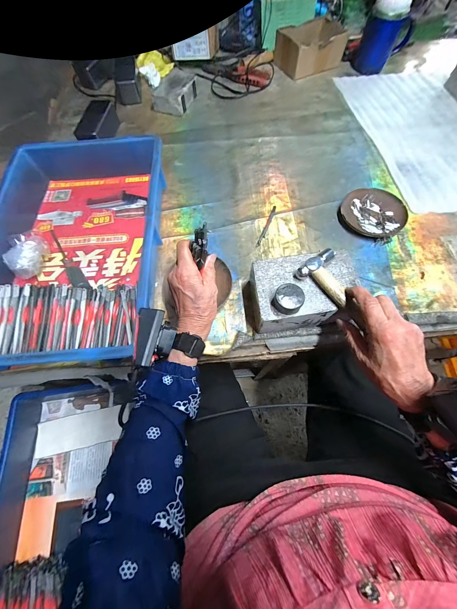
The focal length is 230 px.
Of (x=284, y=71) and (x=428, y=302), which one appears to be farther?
(x=284, y=71)

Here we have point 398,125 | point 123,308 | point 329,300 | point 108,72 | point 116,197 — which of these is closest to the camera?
point 329,300

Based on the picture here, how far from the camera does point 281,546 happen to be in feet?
0.664

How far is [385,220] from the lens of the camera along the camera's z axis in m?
0.442

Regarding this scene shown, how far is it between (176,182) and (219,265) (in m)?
0.244

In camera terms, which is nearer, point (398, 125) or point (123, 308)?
point (123, 308)

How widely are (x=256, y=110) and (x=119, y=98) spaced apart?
36.4 centimetres

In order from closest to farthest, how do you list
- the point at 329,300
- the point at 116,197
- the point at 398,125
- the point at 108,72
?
the point at 329,300 → the point at 116,197 → the point at 398,125 → the point at 108,72

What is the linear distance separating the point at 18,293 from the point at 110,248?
15.8cm

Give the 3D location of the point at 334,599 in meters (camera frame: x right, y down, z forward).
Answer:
(0.069, 0.193, 0.154)

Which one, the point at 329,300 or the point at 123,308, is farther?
the point at 123,308

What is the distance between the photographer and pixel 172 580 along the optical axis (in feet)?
0.638

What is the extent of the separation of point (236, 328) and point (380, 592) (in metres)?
0.280

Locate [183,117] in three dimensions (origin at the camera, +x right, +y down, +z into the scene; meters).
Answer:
(-0.114, -0.476, 0.598)

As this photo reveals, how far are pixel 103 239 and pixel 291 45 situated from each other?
0.700m

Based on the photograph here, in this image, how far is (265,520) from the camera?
0.861 feet

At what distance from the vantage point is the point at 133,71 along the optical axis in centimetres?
62.3

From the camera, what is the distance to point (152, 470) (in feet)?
0.733

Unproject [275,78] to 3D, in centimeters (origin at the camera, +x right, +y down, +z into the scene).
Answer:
(13.1, -63.2, 65.7)

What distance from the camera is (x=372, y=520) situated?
0.720 ft

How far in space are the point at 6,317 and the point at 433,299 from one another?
2.138 ft

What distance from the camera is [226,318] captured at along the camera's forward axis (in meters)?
0.383

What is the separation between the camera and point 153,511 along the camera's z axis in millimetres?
210
